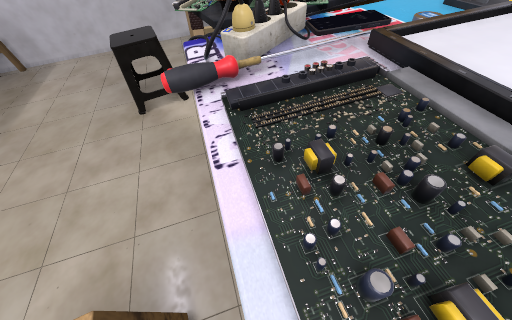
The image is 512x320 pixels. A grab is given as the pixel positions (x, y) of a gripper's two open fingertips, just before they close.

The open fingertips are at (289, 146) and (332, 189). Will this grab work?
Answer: No

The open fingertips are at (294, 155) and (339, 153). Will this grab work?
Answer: Yes

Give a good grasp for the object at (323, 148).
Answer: [[298, 166], [340, 159]]

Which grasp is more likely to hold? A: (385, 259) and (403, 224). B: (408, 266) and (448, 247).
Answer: A

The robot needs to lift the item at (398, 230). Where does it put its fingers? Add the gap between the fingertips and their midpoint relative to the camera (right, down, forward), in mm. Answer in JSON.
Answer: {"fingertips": [[377, 250], [417, 234]], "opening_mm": 30, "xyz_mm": [90, 52, 133]}

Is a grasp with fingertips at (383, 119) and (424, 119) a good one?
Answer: Yes

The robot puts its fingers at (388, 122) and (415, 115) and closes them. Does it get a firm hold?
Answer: Yes

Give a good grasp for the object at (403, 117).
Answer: [[389, 122], [419, 118]]

